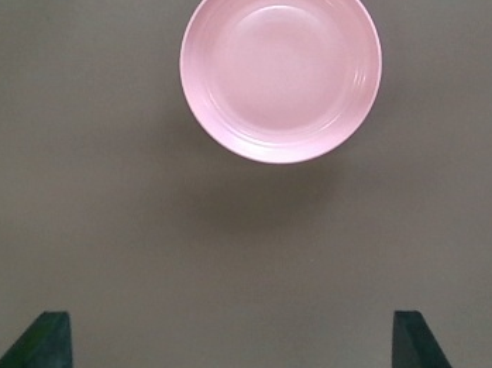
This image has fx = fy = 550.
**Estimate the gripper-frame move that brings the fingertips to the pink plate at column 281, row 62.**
Right: 2.3 cm, up: 8.3 cm and forward: 40.2 cm

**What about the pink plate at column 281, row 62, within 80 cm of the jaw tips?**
Yes

